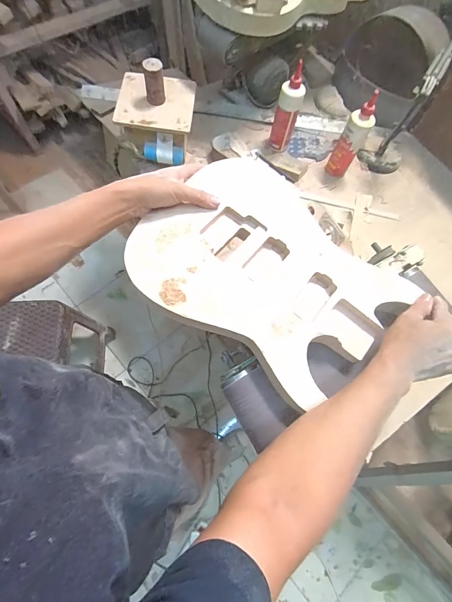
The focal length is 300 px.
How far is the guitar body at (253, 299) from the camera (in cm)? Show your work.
Endpoints: (173, 208), (359, 360)
Actual size ≈ 36.5 cm
Size in pixels = √((359 - 173)² + (360 - 208)²) = 240 px
Distance = focal length · actual size / size in pixels = 300 · 36.5 / 240 = 45.6 cm
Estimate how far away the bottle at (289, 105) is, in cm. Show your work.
Endpoints: (302, 59), (276, 151)
Actual size ≈ 28.2 cm
Size in pixels = √((302 - 276)² + (151 - 59)²) = 96 px
Distance = focal length · actual size / size in pixels = 300 · 28.2 / 96 = 88.1 cm
